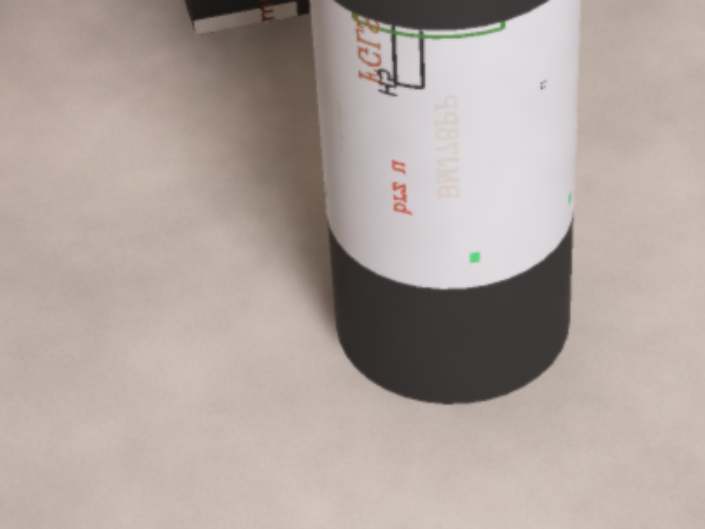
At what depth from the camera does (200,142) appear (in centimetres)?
57.6

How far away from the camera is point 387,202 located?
0.458m

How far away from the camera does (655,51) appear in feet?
1.954

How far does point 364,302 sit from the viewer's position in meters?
0.488

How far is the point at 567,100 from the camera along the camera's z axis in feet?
1.488

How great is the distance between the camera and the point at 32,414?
19.85 inches

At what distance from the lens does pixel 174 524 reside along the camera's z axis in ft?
1.564

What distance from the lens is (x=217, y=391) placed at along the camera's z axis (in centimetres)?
50.7

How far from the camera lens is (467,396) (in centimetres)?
49.8
